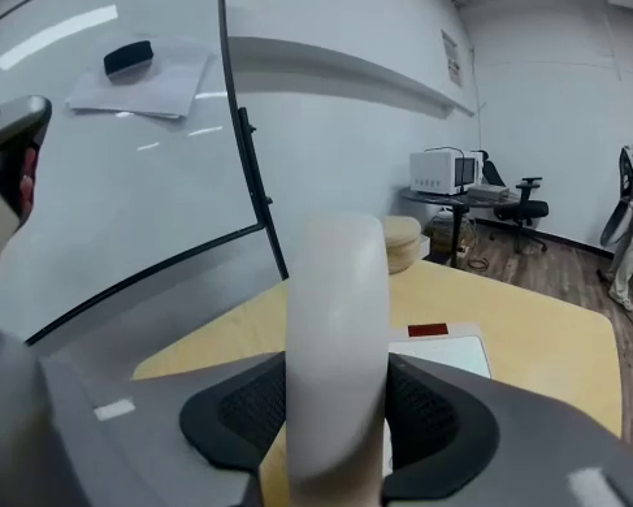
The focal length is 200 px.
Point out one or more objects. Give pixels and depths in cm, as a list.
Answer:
- handset [337, 312]: 8.3 cm

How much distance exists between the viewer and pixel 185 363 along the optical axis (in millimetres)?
287

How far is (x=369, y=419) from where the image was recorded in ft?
0.227

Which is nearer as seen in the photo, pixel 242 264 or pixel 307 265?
pixel 307 265

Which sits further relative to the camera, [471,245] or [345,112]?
[471,245]

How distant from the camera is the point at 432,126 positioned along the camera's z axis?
4.622ft

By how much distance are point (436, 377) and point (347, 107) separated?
1.242 m

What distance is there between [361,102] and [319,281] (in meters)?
1.303

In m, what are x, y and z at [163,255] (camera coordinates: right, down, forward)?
(-0.378, 0.001, 0.430)

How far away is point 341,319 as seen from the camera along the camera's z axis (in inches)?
3.20

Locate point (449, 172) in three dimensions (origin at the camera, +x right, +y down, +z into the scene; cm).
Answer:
(70.3, -45.2, 88.3)

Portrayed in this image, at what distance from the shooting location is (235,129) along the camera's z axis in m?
0.449

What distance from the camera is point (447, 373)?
0.188 ft

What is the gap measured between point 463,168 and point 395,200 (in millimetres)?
523

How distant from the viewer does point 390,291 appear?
0.335 meters

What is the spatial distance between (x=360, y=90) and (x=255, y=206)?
1.022 m

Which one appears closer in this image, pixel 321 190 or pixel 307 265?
pixel 307 265

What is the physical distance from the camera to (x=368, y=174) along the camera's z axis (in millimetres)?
1146
